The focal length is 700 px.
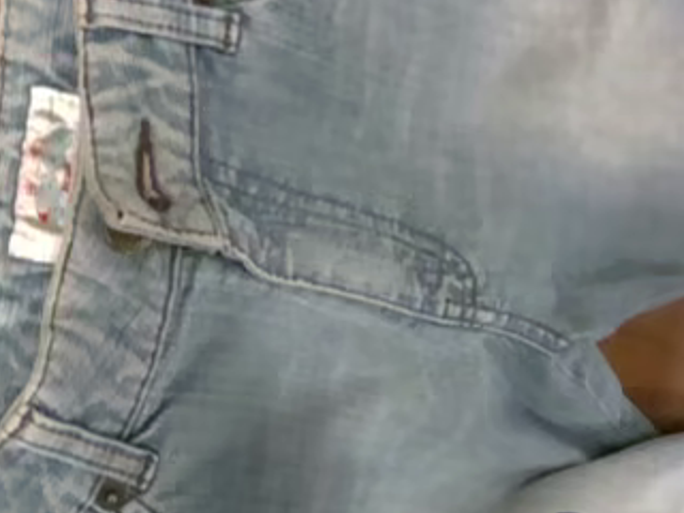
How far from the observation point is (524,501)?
356 mm

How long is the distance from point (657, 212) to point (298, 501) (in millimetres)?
271

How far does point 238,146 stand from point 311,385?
97mm

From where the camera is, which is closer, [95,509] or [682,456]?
[95,509]

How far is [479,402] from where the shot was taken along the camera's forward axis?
337 mm

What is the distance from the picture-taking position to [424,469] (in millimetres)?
316

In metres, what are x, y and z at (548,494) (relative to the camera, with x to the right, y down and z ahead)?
(0.102, 0.120, 0.366)

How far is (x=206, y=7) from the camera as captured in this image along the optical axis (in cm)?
23.3

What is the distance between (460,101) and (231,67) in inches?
4.56

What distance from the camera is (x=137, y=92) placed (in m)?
0.219

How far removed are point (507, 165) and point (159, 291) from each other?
18.4cm

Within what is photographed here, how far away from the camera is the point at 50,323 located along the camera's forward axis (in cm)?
20.4

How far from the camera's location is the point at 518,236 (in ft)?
1.148

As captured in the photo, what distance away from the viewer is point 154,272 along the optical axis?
0.226m

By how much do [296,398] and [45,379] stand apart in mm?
101

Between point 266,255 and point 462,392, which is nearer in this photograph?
point 266,255

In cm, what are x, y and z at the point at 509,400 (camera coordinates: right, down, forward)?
(8.0, 7.1, 35.5)

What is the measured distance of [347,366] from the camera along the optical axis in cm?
28.4

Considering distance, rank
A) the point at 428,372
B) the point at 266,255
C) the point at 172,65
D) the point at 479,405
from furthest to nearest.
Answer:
the point at 479,405, the point at 428,372, the point at 266,255, the point at 172,65

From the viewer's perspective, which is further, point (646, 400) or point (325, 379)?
point (646, 400)

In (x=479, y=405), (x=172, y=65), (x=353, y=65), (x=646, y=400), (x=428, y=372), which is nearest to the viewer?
(x=172, y=65)

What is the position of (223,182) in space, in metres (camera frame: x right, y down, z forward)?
(-0.042, -0.026, 0.243)

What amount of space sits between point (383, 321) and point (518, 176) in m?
0.105
